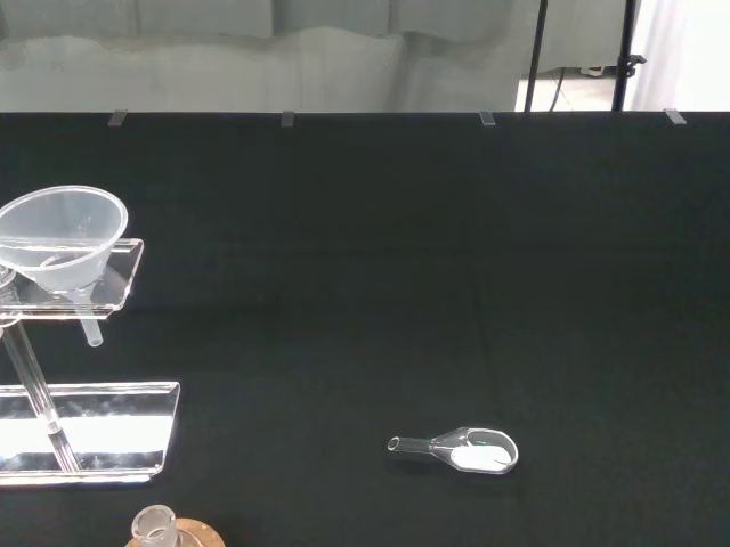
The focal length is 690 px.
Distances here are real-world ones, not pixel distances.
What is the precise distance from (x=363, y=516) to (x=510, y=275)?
0.336 meters

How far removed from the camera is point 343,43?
116.9 centimetres

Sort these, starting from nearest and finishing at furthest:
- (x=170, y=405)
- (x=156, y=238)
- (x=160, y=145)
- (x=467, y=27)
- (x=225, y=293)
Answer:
(x=170, y=405) < (x=225, y=293) < (x=156, y=238) < (x=160, y=145) < (x=467, y=27)

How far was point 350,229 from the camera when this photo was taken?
827 mm

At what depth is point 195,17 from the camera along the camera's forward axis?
1126mm

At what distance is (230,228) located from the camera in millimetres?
823

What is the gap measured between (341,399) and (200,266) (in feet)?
0.807

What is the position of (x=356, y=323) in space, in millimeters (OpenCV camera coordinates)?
(-12, 49, 705)

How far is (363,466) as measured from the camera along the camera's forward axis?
1.891 ft

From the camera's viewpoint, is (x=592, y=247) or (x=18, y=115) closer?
(x=592, y=247)

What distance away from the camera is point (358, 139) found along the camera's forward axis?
0.993 m

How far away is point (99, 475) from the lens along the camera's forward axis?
1.846 feet

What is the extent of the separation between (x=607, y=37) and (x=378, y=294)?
3.199ft

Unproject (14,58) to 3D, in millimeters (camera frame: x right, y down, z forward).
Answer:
(-576, -353, 1145)

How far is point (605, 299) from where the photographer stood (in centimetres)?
74.3

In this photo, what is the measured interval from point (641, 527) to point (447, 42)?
34.62 inches

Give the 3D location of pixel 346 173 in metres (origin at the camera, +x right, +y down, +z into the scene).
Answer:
(-0.029, -0.134, 0.921)

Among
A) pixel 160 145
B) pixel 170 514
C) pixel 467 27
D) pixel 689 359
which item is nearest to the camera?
pixel 170 514

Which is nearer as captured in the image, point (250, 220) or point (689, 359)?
point (689, 359)

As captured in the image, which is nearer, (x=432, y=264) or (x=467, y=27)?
(x=432, y=264)

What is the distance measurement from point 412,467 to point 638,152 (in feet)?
2.043

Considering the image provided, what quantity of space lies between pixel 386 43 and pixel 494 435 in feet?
2.590

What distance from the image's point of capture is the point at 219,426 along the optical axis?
60.3 centimetres
